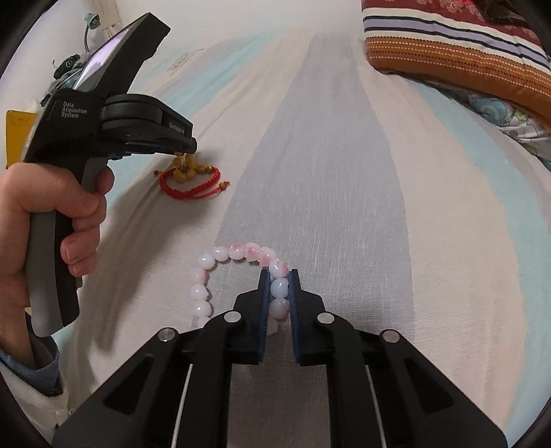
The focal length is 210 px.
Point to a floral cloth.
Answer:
(510, 117)

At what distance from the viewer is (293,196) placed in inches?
6.86

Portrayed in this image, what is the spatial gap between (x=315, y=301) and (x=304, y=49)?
738 millimetres

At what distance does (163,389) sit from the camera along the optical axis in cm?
4.1

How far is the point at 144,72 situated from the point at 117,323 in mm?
1064

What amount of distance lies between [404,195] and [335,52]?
615 mm

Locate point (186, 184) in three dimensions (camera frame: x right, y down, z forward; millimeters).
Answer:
(-94, -40, 193)

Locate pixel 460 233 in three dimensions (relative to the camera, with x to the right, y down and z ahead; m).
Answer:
(0.162, 0.007, 0.141)

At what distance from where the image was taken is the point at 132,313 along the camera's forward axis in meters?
0.123

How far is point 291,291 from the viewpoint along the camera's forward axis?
10.4 centimetres

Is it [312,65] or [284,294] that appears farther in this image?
[312,65]

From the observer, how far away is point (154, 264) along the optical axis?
0.145 meters

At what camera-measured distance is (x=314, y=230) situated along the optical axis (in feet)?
0.509

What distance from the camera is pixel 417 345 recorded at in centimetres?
10.1

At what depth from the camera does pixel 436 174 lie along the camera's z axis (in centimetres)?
18.4

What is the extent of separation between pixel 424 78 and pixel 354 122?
16.87 inches

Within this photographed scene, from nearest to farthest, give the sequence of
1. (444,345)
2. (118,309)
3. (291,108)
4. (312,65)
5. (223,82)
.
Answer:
(444,345) < (118,309) < (291,108) < (223,82) < (312,65)

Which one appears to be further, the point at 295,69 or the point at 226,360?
the point at 295,69
